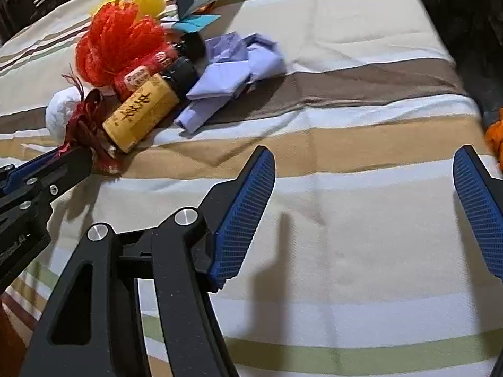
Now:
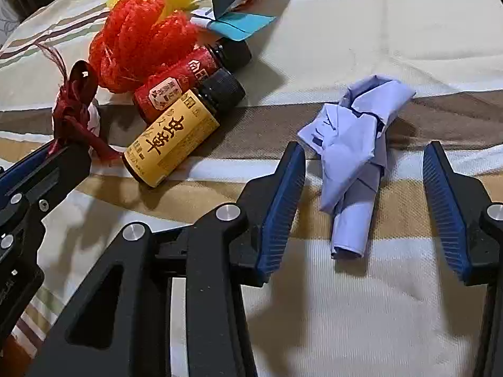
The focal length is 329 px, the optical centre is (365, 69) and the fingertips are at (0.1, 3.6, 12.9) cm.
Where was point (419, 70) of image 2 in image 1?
[335, 50]
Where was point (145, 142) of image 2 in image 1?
[120, 114]
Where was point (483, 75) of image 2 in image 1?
[388, 50]
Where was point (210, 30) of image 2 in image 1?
[174, 30]
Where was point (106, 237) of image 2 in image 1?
[91, 206]
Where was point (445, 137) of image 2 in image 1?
[351, 97]
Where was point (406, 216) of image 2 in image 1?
[313, 157]
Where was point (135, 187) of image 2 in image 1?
[115, 161]
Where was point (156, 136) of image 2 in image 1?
[129, 108]
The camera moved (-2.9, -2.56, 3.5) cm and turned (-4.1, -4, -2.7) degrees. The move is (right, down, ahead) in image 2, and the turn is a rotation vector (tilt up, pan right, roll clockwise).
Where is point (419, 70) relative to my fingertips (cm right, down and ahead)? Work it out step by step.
Same point in image 1: (335, 50)
Lens distortion: small
Corrected for the turn = (335, 50) rotated by (4.1, 4, 2.7) degrees = (359, 25)
Shift in x = 359 - 419 = -60 px
Pixels from centre = 359 - 365 = -6 px
Depth = (focal length * move right - pixels from centre * move ahead) / shift = (329 * (-2.9) - (-6) * 3.5) / (-60) = (-954.1 - (-21)) / (-60) = -933.1 / (-60) = 15.6 cm
Right of the camera = (x - centre x) * depth / focal length = (419 - 365) * 15.6 / 329 = 2.6 cm
Down from the camera = (y - centre y) * depth / focal length = (70 - 69) * 15.6 / 329 = 0.0 cm
Offset = (right, down, depth) - fingertips = (2.6, 0.0, 15.6) - (0.1, 3.6, 12.9) = (2.5, -3.6, 2.7) cm
Between the fingers? no
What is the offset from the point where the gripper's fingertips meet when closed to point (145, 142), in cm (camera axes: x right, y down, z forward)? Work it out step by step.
Same point in image 1: (120, 114)
Lens distortion: too large to triangulate
Depth ≈ 12.2 cm
Right of the camera ≈ -10.0 cm
Down from the camera ≈ 3.3 cm
Offset = (right, down, depth) - fingertips = (-10.0, 3.3, 12.2) - (0.1, 3.6, 12.9) = (-10.1, -0.3, -0.7) cm
Between the fingers? no
